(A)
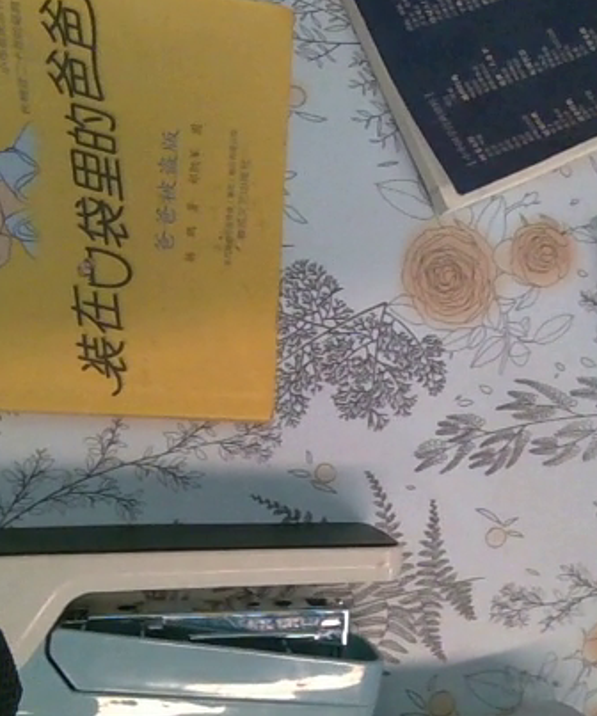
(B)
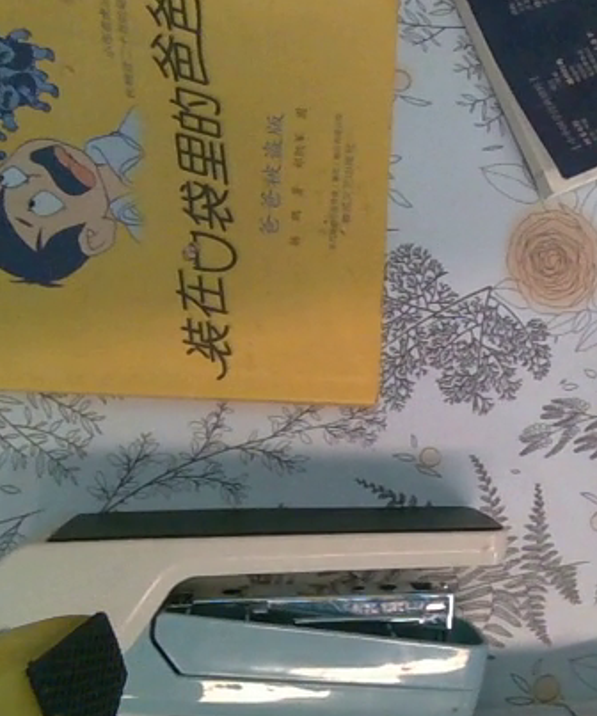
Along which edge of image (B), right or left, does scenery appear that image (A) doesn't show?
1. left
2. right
1
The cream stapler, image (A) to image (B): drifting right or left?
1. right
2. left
1
